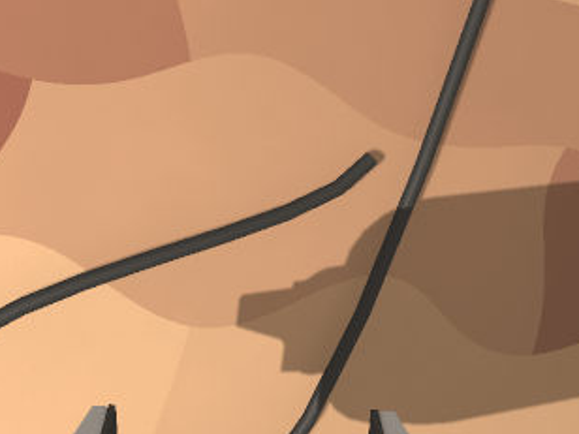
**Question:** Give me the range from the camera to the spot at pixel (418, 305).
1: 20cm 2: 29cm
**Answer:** 1: 20cm

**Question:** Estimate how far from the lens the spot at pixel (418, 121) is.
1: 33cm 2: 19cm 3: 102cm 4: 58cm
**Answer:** 2: 19cm

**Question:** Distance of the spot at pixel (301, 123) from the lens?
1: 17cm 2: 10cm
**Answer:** 1: 17cm

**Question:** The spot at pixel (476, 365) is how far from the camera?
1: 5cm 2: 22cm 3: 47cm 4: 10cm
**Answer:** 2: 22cm

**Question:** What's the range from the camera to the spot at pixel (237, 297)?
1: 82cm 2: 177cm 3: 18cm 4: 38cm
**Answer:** 3: 18cm

